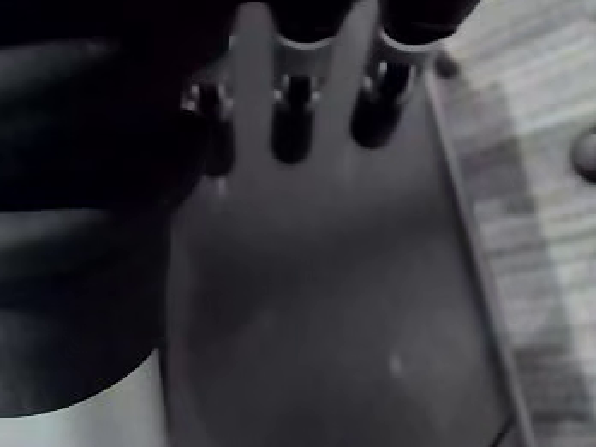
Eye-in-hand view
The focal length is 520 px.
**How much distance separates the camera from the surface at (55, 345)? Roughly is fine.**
The depth is 3 inches.

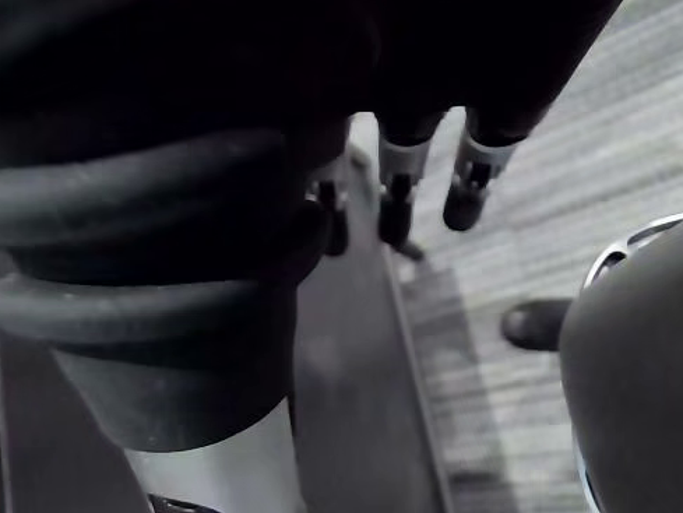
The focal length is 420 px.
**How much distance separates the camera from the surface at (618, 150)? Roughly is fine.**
The depth is 21 inches.

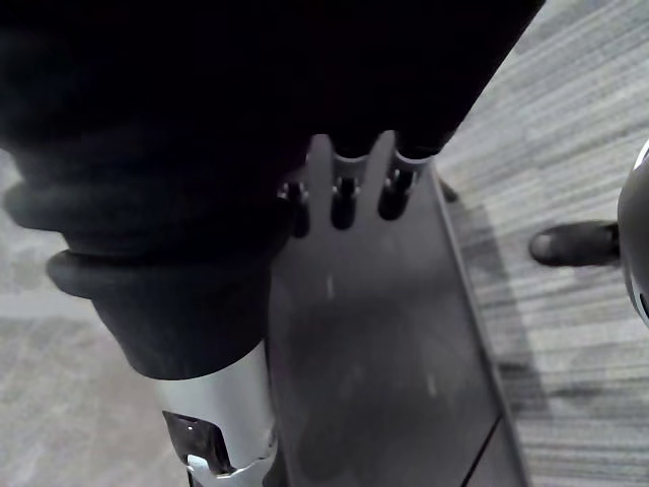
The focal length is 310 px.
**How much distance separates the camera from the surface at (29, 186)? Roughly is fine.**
The depth is 2 inches.

